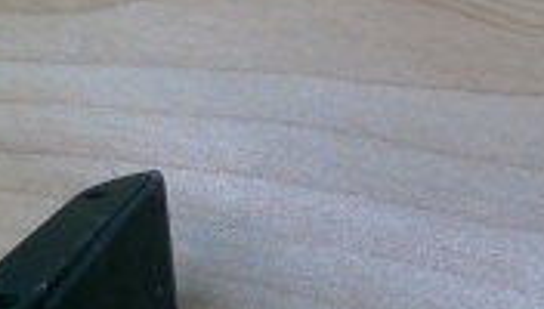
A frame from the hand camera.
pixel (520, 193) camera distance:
107 mm
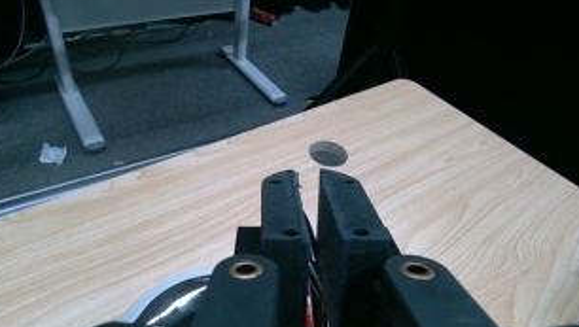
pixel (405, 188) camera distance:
496 mm
